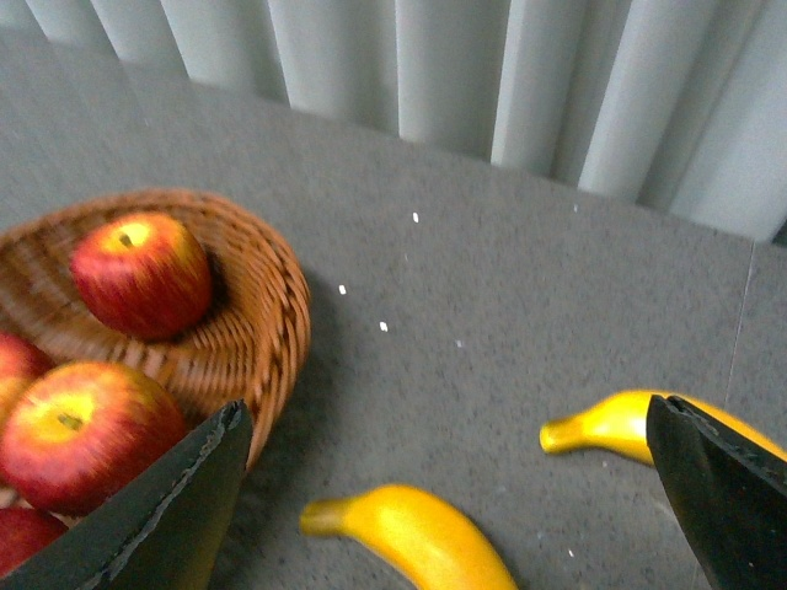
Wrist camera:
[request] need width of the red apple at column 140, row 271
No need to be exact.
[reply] around 0.07 meters
